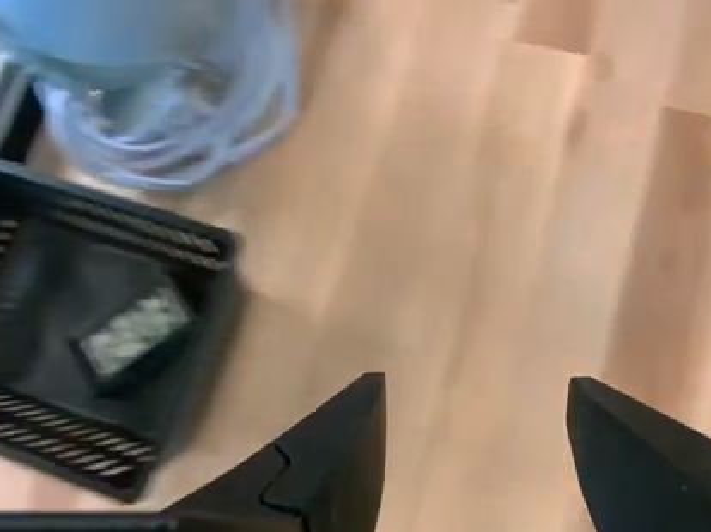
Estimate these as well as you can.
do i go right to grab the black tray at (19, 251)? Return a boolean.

false

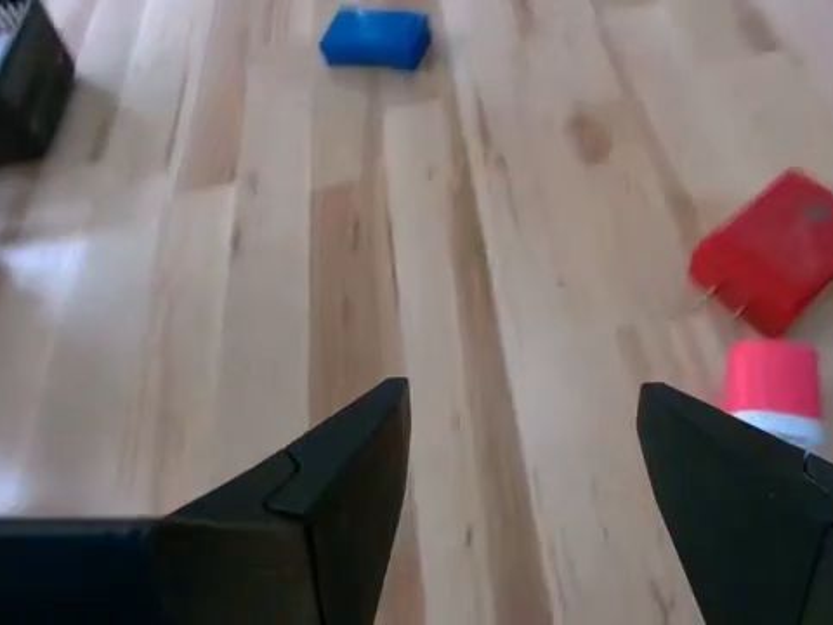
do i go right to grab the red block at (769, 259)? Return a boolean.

true

